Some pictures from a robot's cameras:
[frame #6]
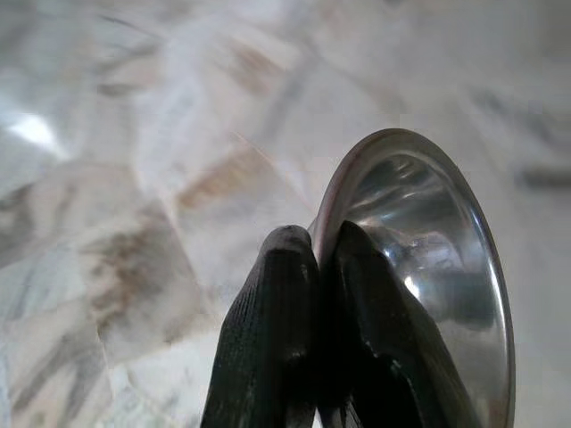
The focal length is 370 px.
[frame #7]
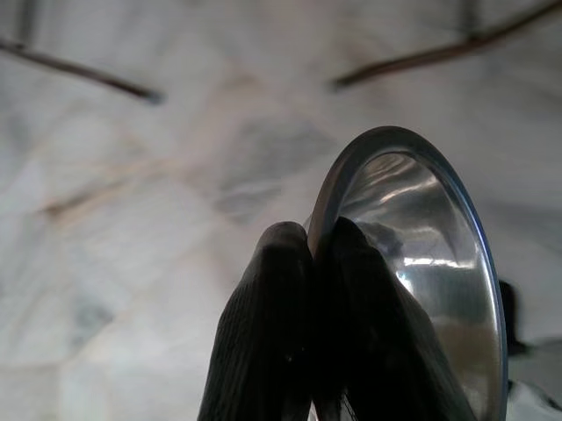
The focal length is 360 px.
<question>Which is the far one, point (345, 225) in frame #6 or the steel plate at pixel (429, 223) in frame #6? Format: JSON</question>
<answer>{"answer": "steel plate at pixel (429, 223) in frame #6"}</answer>
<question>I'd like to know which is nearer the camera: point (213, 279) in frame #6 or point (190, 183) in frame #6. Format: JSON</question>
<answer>{"answer": "point (213, 279) in frame #6"}</answer>
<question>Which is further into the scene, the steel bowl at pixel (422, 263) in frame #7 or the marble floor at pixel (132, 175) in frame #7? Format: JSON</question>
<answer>{"answer": "marble floor"}</answer>
